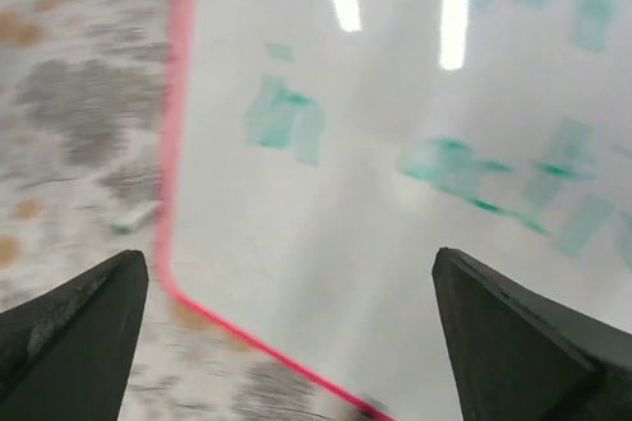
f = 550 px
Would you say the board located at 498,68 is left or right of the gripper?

Right

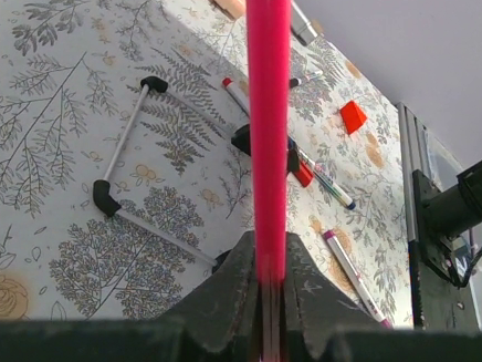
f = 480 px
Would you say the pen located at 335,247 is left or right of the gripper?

Right

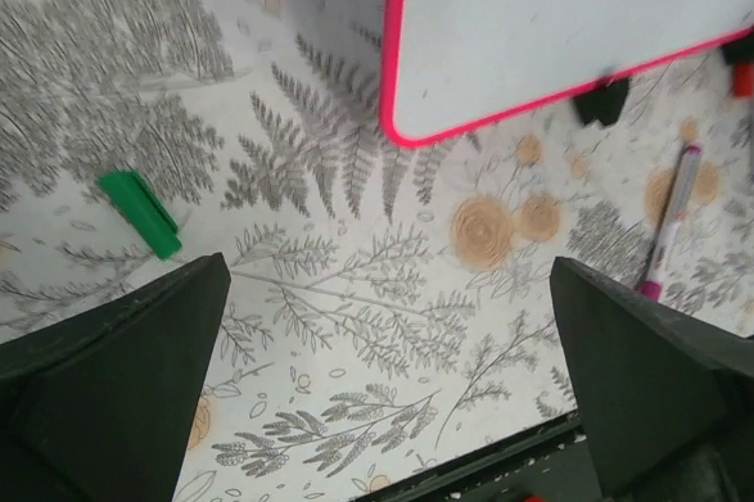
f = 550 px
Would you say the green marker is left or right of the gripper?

Left

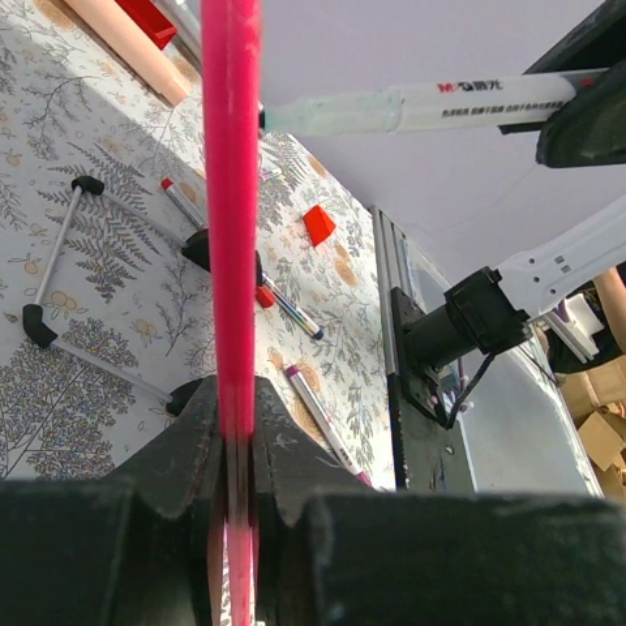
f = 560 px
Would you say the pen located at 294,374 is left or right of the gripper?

Right

